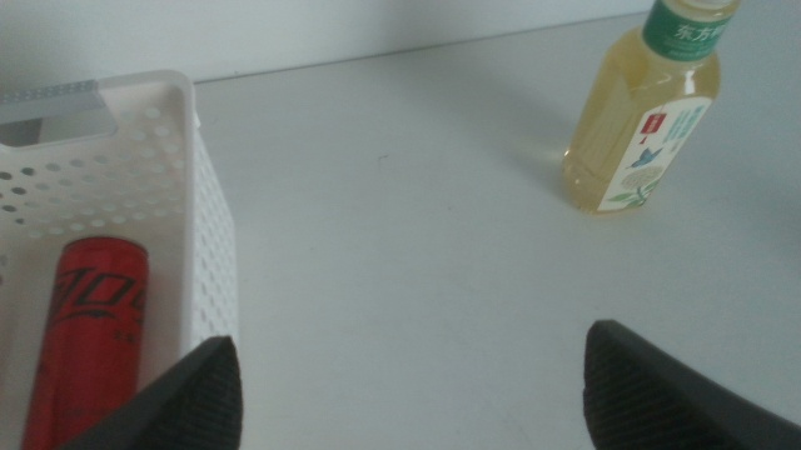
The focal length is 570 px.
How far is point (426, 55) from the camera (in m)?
0.537
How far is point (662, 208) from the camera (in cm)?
43.9
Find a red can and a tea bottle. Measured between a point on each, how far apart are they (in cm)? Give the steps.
Red can: pixel (81, 326), depth ≈ 31.7 cm
Tea bottle: pixel (645, 113), depth ≈ 33.5 cm
Gap across the image ≈ 34.4 cm
Depth gap = 33.5 - 31.7 = 1.8 cm
Total distance = √(gap across the image² + depth gap²) = √(34.4² + 1.8²) = 34.4 cm
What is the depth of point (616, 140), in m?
0.365
